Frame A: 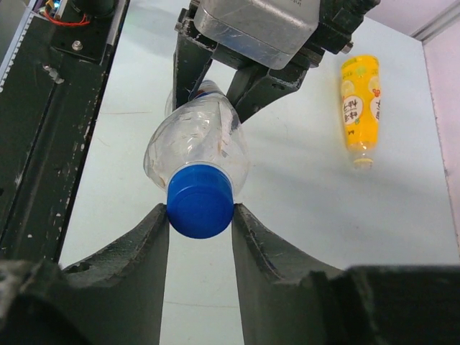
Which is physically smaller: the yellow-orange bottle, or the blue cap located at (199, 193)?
the blue cap
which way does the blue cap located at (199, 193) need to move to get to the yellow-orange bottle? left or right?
right
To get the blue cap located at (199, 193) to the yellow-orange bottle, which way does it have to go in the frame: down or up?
up
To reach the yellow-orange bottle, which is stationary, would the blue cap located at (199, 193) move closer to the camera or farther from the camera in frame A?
farther
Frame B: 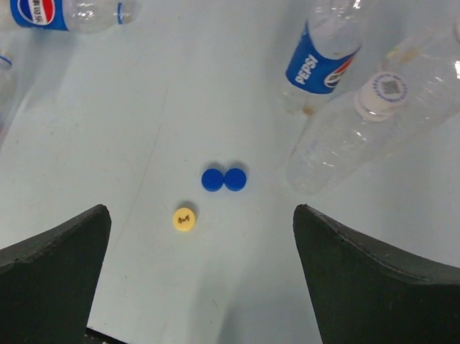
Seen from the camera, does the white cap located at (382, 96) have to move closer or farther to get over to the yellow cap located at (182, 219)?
farther
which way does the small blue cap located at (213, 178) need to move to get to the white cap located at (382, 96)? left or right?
right
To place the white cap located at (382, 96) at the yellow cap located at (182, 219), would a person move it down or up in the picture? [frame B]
down
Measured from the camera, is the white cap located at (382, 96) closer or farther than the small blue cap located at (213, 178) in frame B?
closer
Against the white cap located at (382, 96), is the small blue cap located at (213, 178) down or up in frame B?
down
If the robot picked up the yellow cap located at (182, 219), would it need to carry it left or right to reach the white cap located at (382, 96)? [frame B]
right
